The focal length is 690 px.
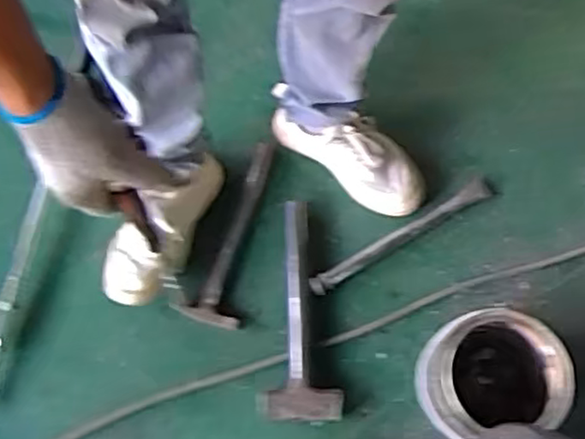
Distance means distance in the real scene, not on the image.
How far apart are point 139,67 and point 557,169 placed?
70.9 cm

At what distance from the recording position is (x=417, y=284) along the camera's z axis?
3.408 feet

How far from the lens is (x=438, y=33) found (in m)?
1.167

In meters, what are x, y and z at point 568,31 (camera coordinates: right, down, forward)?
(0.521, -0.355, 1.253)

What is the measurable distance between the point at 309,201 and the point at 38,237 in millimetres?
413

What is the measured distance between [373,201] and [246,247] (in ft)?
0.686

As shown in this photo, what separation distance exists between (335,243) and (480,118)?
33.2 centimetres

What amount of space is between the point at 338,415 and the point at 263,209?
0.341m

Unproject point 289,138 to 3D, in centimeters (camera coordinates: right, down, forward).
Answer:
(-0.5, -12.9, 109.3)

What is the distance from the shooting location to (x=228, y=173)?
111.0 centimetres

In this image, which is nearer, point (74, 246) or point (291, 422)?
point (291, 422)

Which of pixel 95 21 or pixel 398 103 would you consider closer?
pixel 95 21

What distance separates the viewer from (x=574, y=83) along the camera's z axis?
4.013 feet

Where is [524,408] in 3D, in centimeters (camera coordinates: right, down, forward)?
(32.2, 26.1, 95.4)

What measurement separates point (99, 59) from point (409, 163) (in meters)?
0.483

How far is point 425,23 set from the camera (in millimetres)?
1160

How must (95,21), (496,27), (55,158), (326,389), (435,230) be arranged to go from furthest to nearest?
(496,27) > (435,230) > (326,389) > (95,21) > (55,158)

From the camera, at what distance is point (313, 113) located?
3.235ft

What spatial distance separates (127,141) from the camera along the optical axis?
547 mm

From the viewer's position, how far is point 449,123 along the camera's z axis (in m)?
1.103

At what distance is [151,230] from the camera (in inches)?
24.76

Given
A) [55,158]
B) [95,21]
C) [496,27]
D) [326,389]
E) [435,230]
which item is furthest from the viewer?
[496,27]

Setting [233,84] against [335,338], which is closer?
[335,338]
